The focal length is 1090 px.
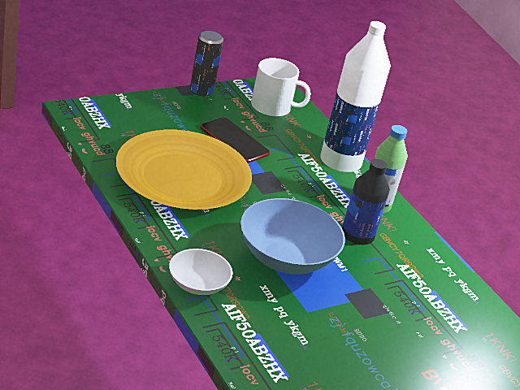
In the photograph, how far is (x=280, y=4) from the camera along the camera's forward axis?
4.906 m

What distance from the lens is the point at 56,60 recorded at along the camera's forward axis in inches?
163.29

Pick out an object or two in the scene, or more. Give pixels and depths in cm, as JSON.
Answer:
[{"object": "bottle", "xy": [366, 204], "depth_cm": 195.7}, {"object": "can", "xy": [206, 62], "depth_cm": 228.4}]

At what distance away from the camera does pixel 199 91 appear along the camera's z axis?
232.5 cm

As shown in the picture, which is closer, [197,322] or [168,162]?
[197,322]

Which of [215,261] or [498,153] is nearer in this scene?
[215,261]

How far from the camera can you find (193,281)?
72.18 inches

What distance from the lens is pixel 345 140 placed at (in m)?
2.157

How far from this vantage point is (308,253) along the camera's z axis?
1.953 metres

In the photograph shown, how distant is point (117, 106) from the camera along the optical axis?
224.2 cm

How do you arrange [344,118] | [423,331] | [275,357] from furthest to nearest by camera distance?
[344,118], [423,331], [275,357]

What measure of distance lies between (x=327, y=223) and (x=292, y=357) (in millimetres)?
318

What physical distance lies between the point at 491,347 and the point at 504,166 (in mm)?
2365

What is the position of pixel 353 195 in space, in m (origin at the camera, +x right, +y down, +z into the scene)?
(0.169, 0.001, 1.975)

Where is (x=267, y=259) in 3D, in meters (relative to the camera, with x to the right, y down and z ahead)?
(0.013, 0.110, 1.844)

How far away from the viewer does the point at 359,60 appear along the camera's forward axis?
2067 mm

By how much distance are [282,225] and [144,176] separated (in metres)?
0.283

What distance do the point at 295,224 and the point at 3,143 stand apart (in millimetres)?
1916
